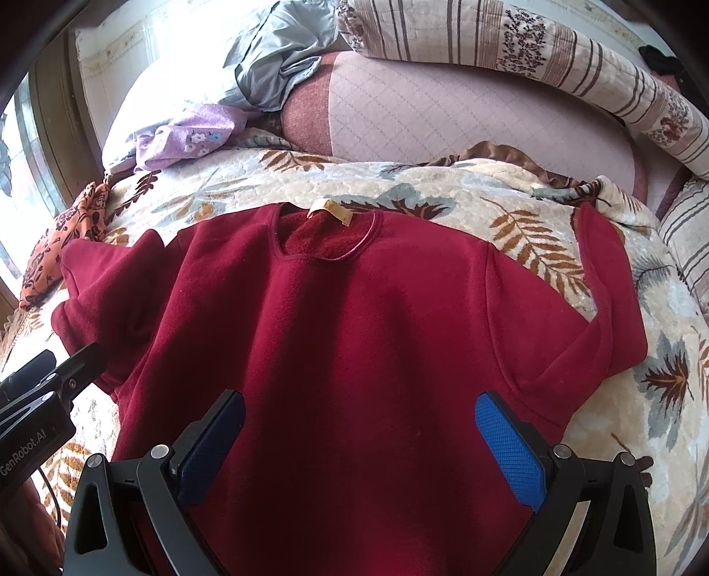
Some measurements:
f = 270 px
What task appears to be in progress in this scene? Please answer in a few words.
Folding or arranging a garment

Estimate depth: the cream label at 330,208. No need to be exact.
Approximately 24 cm.

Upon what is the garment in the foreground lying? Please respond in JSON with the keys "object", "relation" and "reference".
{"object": "dark red sweater", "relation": "on", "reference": "cream blanket with a leaf pattern"}

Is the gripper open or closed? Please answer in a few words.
The gripper is open.

whats closer to the camera the point at 579,315 or the point at 187,414
Should be the point at 187,414.

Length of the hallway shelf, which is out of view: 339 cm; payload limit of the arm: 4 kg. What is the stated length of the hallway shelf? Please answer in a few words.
339 cm

